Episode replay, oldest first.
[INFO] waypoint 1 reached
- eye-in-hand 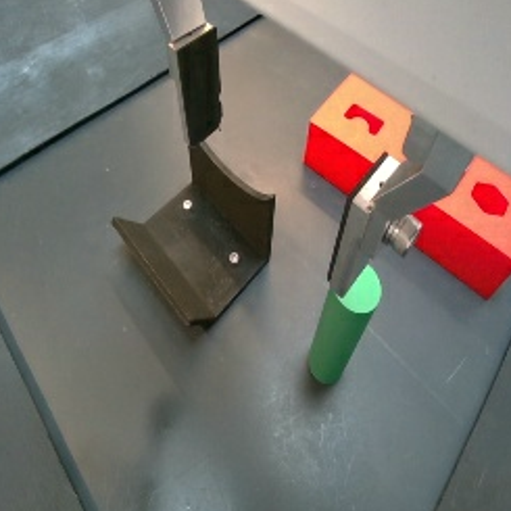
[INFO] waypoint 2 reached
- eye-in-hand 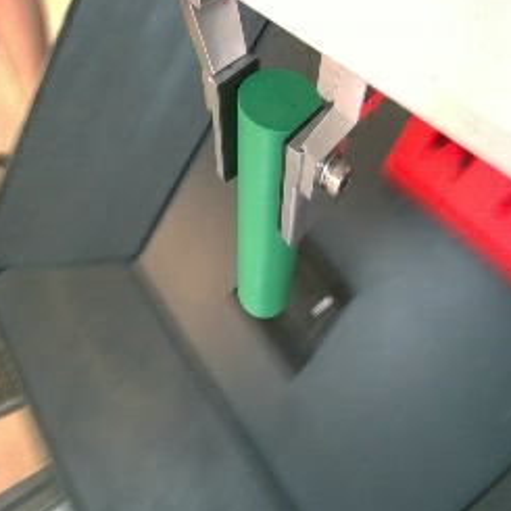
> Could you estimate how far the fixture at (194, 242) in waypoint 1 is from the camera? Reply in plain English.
About 34.2 centimetres from the camera.
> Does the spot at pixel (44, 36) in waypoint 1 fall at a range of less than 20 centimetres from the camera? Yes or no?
No
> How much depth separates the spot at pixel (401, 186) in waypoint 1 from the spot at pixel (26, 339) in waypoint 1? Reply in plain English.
The spot at pixel (26, 339) in waypoint 1 is farther by 20.2 centimetres.
